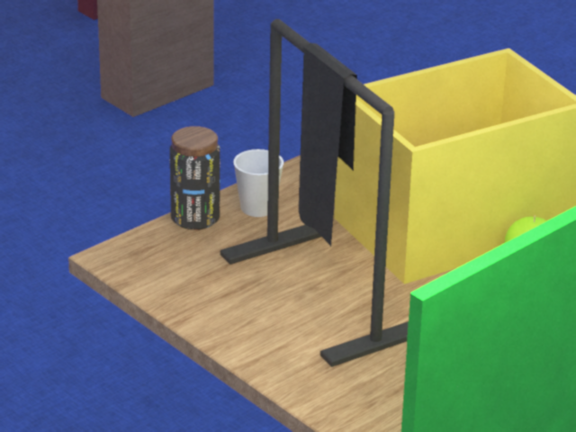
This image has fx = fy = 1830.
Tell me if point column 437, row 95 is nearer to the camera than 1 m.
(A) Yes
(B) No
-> B
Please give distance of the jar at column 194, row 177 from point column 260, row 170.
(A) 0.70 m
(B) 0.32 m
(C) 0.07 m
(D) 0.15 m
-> D
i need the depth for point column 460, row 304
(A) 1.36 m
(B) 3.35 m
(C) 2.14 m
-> C
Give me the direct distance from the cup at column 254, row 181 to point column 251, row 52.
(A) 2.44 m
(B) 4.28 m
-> A
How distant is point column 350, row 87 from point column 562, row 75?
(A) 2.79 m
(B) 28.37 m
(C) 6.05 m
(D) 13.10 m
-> A
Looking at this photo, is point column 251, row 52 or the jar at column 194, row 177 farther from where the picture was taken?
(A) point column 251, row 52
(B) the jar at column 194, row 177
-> A
